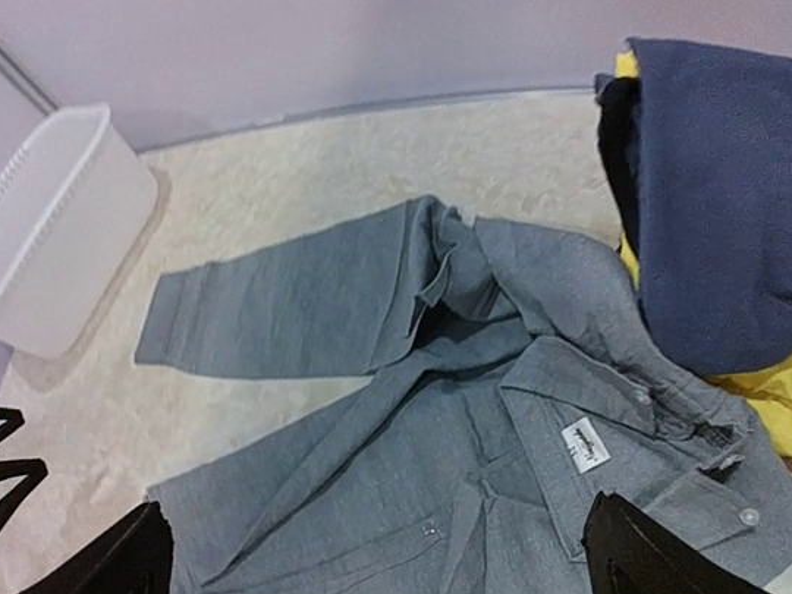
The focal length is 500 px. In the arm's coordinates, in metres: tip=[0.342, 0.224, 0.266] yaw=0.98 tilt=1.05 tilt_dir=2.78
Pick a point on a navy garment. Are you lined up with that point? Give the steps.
Navy garment: at (738, 154)
Spot straight below the gripper: (517, 546)
Gap right in the picture ≈ 0.181 m
Gap up in the picture ≈ 0.178 m
Picture right, in the arm's axes = (cos(yaw), sin(yaw)) = (cos(0.98), sin(0.98)) = (0.557, 0.830)
Picture up, in the arm's axes = (-sin(yaw), cos(yaw)) = (-0.830, 0.557)
Move = gap right · picture right + gap up · picture up = 0.181 · (0.557, 0.830) + 0.178 · (-0.830, 0.557) = (-0.047, 0.249) m
New position = tip + move = (0.342, 0.224) + (-0.047, 0.249) = (0.295, 0.473) m
Length of the move = √((-0.047)² + 0.249²) = 0.253 m
Lined up (within 0.02 m)? 0.253 ≥ 0.02, so no
